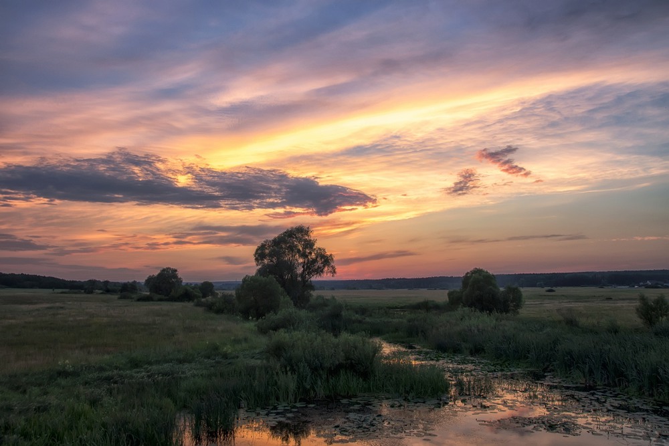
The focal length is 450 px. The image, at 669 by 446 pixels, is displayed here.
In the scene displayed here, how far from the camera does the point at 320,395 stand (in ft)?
44.1

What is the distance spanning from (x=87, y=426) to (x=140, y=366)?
946cm

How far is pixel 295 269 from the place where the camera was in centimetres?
6212

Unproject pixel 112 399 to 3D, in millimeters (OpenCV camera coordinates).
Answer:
(-5734, 4553, 11664)

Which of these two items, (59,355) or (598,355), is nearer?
(598,355)

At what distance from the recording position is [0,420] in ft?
31.4

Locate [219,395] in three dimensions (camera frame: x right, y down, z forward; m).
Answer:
(-3.21, 4.82, 12.65)

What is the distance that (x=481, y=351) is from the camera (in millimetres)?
24422

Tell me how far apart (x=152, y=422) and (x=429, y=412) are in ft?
22.0

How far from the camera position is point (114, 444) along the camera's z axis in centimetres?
823

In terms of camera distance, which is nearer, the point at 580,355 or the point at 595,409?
the point at 595,409

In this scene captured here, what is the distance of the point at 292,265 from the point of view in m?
61.5

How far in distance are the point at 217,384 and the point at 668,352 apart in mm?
14142

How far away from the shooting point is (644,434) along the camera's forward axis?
970cm

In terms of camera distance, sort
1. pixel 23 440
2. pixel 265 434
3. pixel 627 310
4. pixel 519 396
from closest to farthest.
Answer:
pixel 23 440
pixel 265 434
pixel 519 396
pixel 627 310

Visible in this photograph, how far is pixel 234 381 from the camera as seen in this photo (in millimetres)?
13562

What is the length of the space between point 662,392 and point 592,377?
2.83 metres

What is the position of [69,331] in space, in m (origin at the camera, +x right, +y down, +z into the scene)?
(-17.41, 7.16, 29.70)

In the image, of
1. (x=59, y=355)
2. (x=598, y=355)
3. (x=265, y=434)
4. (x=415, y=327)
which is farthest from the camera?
(x=415, y=327)

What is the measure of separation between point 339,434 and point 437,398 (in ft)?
15.1

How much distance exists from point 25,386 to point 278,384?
7.85 meters

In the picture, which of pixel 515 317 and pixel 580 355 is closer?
pixel 580 355

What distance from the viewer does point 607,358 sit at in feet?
52.2
